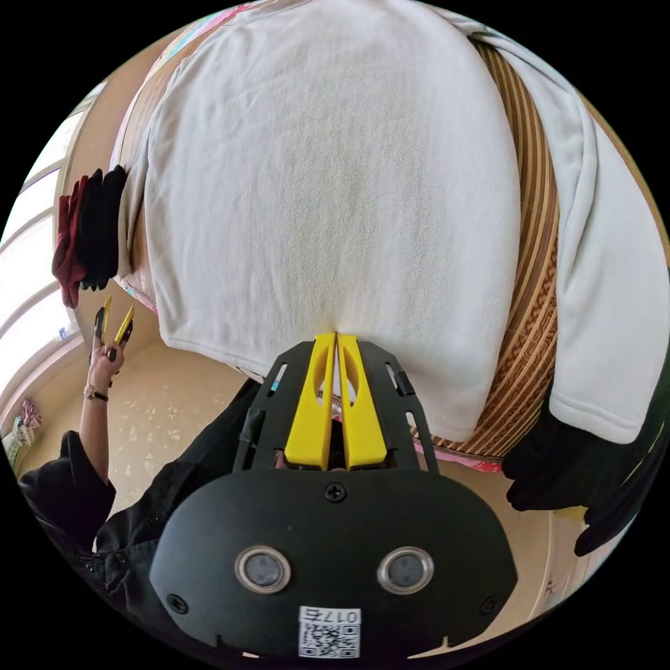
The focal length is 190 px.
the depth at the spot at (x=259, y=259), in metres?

0.141

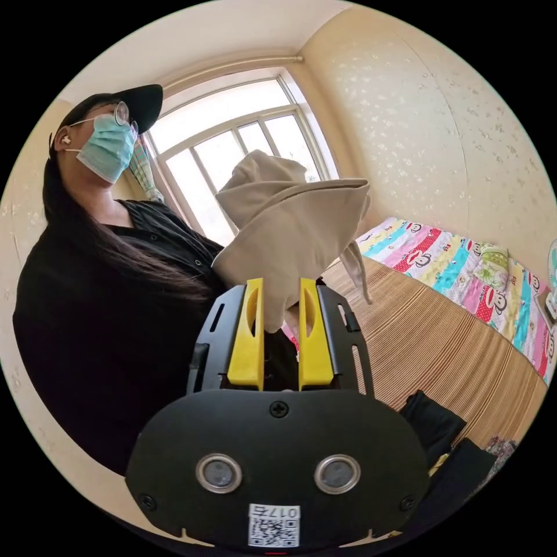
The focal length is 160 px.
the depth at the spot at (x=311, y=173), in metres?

1.788

